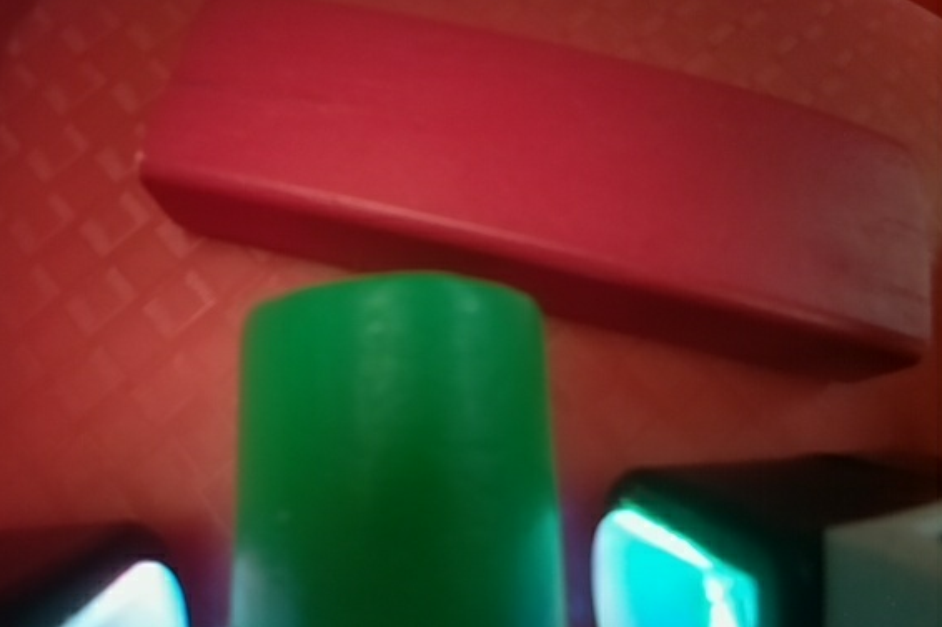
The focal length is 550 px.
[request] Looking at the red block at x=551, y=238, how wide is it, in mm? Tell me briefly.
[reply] The physical width of the red block at x=551, y=238 comes out to 29 mm.
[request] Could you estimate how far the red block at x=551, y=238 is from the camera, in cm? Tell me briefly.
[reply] The red block at x=551, y=238 appears at a camera distance of 5.9 cm.
